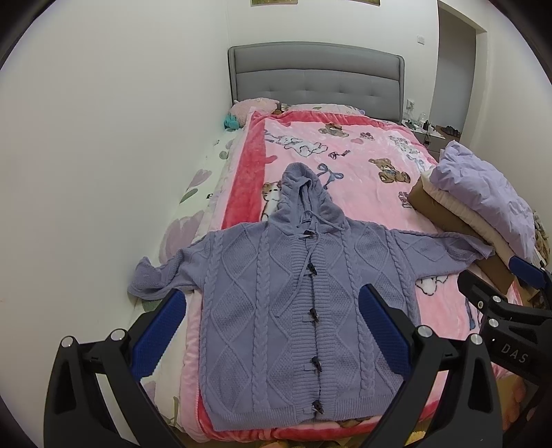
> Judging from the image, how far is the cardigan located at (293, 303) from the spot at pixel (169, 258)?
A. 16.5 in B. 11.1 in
A.
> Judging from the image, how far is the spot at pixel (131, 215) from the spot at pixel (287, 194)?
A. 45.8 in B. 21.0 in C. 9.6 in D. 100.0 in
B.
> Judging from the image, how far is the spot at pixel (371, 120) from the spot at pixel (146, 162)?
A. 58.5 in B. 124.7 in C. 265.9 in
A.
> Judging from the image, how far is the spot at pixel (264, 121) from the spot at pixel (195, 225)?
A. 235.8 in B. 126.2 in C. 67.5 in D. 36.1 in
D.
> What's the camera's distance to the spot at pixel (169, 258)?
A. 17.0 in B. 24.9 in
B.
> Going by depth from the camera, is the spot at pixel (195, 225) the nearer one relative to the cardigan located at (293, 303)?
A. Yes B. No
B.
